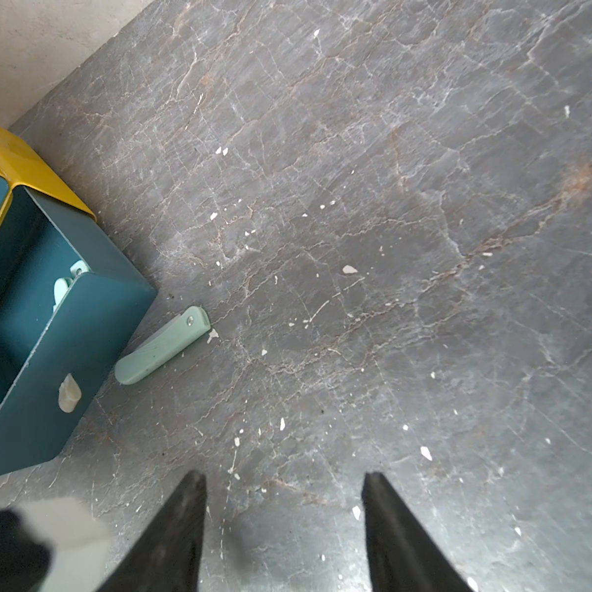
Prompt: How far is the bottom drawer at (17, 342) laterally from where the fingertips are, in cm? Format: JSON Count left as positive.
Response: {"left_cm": 28.6}

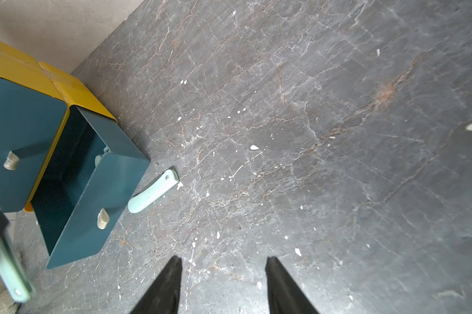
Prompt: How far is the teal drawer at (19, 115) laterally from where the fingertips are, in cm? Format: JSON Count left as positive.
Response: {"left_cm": 26.1}

